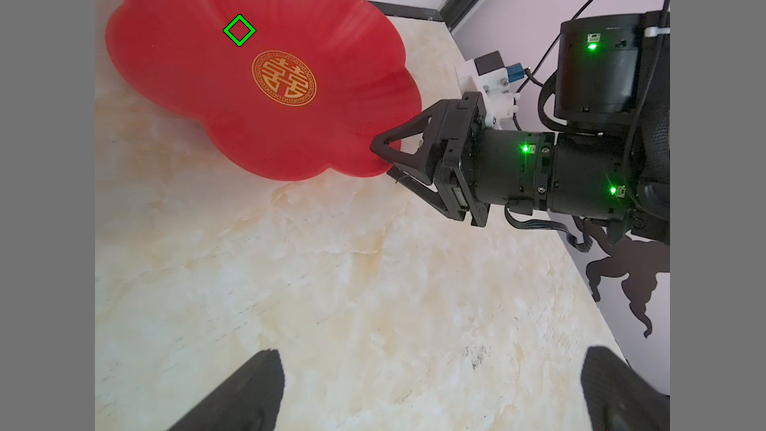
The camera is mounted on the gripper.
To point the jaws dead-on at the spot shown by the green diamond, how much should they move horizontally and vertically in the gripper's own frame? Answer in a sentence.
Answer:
In the plane normal to the approach direction, the tool must move to align with the spot shown by the green diamond by 6.9 inches to the left and 2.7 inches up.
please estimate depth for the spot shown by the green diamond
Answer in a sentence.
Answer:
The spot shown by the green diamond sits 12.1 inches from the camera.
